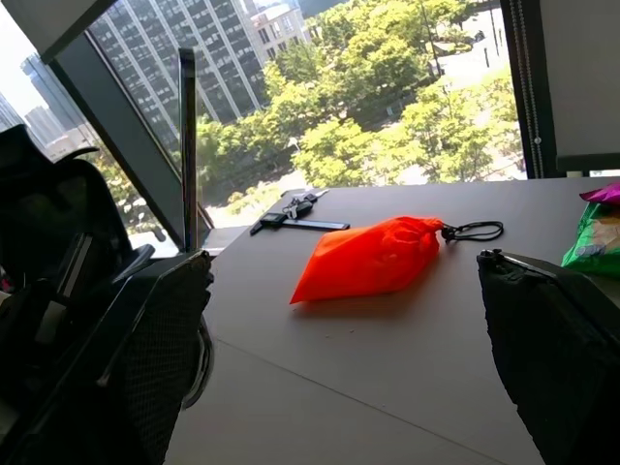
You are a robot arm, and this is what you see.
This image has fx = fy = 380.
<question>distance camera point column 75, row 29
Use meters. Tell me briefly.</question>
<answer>Somewhere near 1.105m.</answer>
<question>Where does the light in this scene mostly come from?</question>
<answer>Daylight through the windows</answer>
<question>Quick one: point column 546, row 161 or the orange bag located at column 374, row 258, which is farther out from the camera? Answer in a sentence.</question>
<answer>Point column 546, row 161 lies farther out.</answer>
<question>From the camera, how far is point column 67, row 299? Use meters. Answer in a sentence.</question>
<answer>I'd say 0.190m.</answer>
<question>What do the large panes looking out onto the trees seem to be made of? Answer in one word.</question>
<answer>Glass</answer>
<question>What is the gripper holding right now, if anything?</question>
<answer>Nothing</answer>
